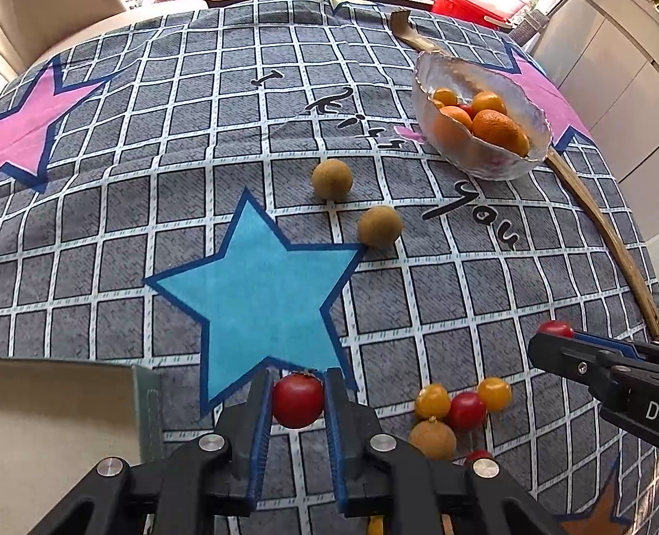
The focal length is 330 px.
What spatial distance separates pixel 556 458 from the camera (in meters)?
0.172

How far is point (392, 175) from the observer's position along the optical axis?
235mm

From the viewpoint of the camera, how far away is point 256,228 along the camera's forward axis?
20.6 centimetres

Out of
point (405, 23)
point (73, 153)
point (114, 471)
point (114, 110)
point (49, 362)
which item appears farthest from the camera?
point (405, 23)

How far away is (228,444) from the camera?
2.90 inches

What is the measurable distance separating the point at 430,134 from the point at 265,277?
161 mm

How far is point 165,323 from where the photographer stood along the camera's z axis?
176 millimetres

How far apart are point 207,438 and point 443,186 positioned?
8.83 inches

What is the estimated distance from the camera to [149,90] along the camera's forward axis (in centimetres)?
24.9

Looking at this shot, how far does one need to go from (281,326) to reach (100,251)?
0.436 feet

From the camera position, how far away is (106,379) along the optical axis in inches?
6.03

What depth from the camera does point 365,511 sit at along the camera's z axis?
6.4 cm

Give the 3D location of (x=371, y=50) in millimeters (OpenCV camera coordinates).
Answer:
(50, -233, 304)

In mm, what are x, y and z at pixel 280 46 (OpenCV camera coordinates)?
(-45, -231, 290)

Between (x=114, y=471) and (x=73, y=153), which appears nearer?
(x=114, y=471)

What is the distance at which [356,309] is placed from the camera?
194 millimetres

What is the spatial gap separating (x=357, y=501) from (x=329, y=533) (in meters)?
0.121

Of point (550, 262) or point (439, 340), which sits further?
point (550, 262)

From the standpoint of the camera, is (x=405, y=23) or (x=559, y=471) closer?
(x=559, y=471)

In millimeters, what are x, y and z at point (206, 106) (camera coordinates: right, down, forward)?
(-100, -138, 245)

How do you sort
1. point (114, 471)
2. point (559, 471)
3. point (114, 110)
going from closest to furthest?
point (114, 471)
point (559, 471)
point (114, 110)

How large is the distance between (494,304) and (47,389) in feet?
0.982

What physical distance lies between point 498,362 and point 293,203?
0.170 metres
